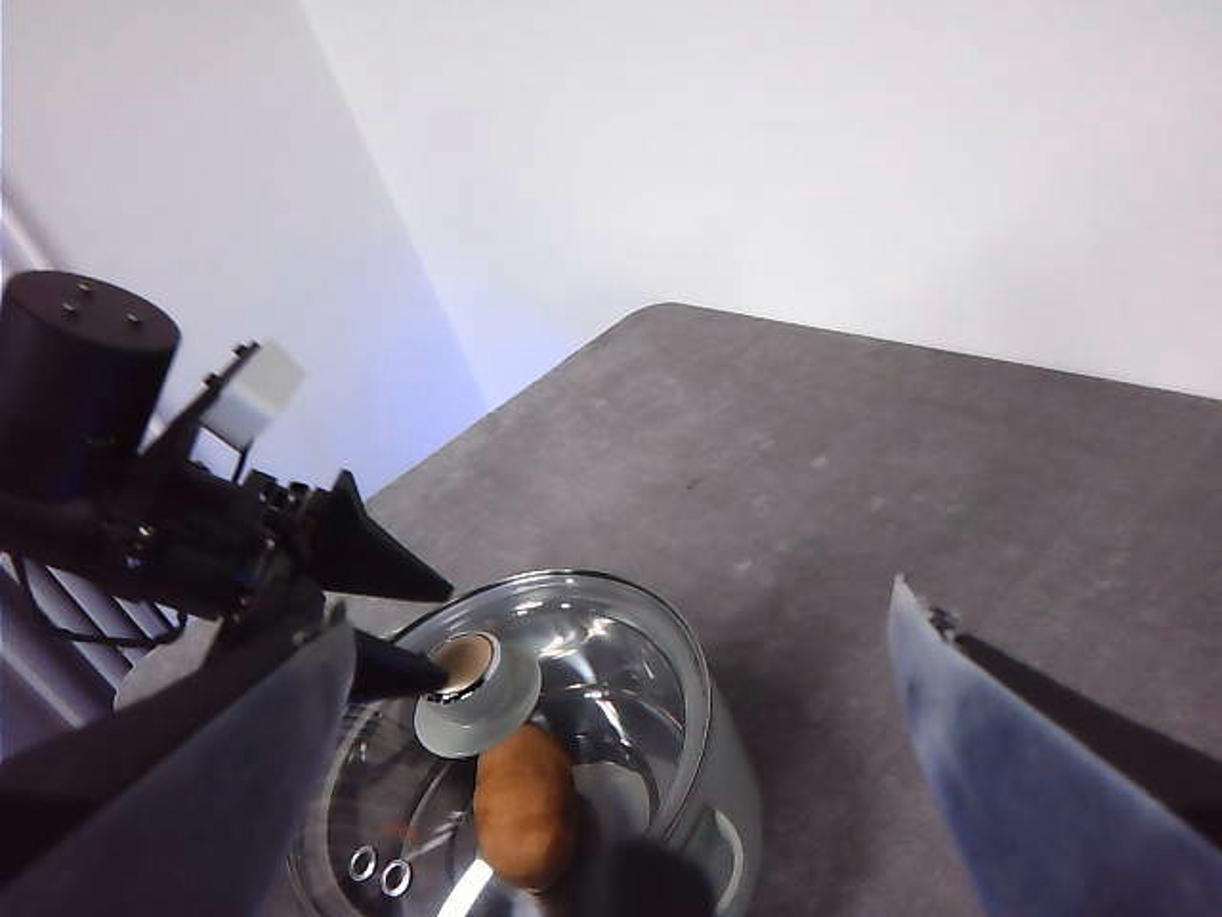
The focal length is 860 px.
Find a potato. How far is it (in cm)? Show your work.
Position in the image: (524, 774)
Opposite edges: (474, 807), (575, 807)
Size in the image = 575 - 474 = 101 px
Actual size ≈ 5.5 cm
Depth = focal length × actual size / size in the image = 860 × 5.5 / 101 = 46.8 cm
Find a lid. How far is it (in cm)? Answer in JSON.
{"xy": [388, 849], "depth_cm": 49.2}
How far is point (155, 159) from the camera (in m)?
1.27
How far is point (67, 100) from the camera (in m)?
1.18
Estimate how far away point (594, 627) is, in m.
0.53
